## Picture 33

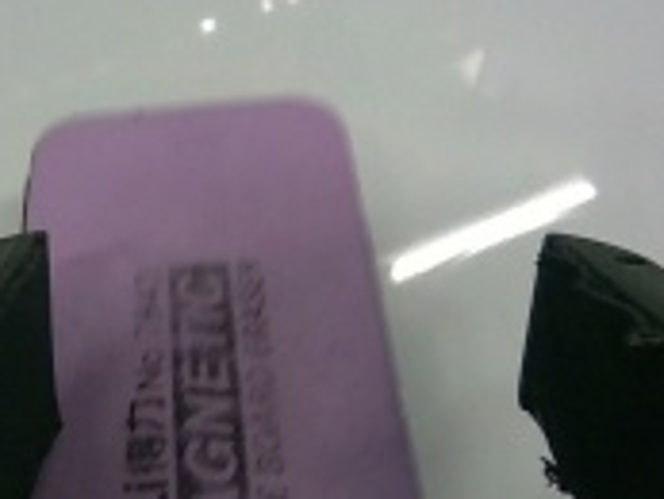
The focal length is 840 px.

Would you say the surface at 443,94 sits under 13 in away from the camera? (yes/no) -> Yes.
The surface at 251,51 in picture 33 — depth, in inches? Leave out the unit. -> 7
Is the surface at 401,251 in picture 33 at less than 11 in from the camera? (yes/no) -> Yes.
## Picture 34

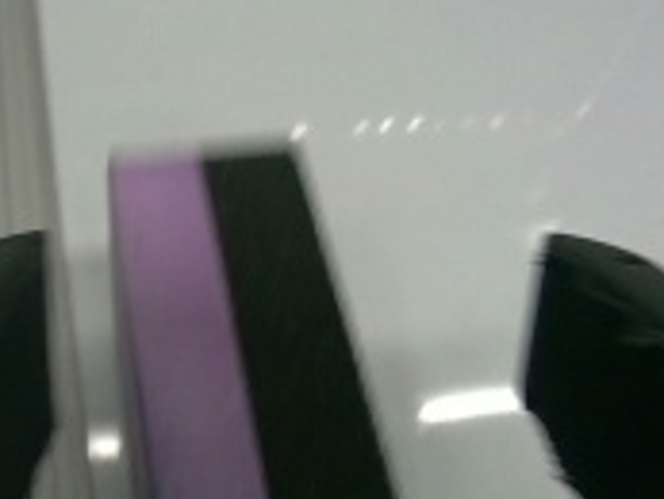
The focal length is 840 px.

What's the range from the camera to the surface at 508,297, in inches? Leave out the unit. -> 7
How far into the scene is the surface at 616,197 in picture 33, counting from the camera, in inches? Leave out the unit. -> 7
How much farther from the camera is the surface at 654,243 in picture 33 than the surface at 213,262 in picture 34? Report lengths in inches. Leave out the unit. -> 2
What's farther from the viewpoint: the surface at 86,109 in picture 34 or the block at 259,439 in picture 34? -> surface at 86,109 in picture 34
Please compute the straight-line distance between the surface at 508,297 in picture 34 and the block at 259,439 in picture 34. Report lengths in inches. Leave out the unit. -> 4
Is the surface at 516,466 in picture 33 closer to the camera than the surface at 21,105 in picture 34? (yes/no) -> Yes.
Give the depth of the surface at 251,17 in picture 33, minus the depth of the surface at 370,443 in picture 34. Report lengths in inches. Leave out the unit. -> 3
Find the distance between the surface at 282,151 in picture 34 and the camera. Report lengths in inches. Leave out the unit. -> 5
